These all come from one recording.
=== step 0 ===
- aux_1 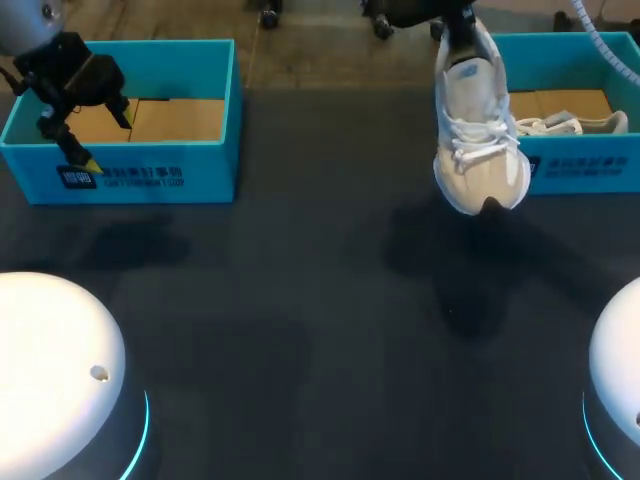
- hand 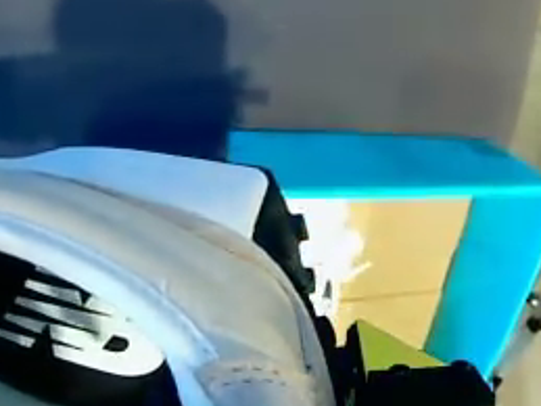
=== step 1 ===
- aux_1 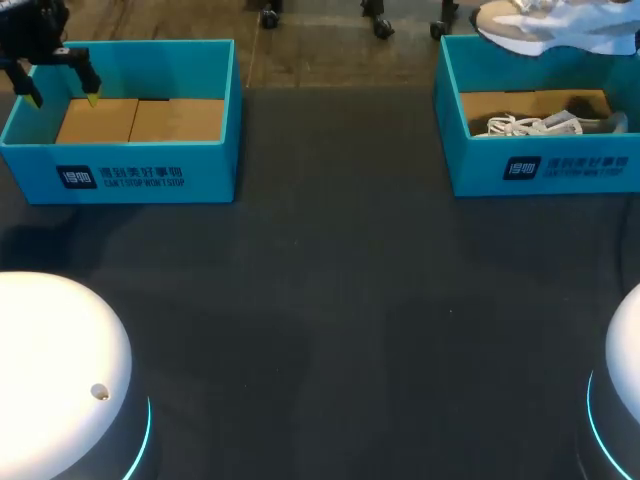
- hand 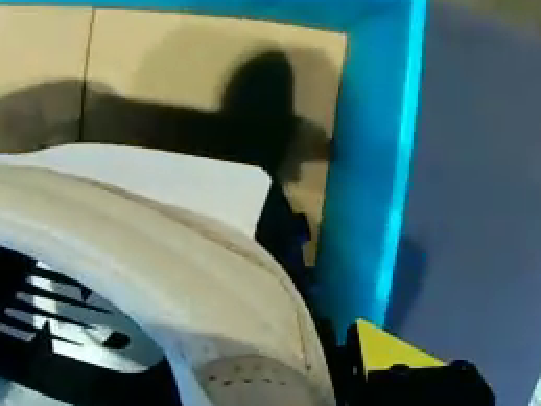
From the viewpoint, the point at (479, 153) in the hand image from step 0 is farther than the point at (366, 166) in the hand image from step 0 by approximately 0.065 m.
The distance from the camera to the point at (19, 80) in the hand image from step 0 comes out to 0.354 m.
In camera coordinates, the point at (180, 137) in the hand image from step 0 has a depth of 0.409 m.
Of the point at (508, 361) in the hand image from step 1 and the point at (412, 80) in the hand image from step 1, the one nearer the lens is the point at (412, 80) in the hand image from step 1.
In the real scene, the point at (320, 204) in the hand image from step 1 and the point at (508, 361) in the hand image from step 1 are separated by 0.311 m, point to point.
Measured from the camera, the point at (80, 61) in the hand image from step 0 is 0.359 m away.
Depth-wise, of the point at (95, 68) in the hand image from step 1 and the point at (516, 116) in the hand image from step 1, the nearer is the point at (95, 68) in the hand image from step 1.
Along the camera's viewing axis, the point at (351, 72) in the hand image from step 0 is 0.407 m out.
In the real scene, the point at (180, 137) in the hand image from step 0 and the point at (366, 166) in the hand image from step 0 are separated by 0.176 m, point to point.
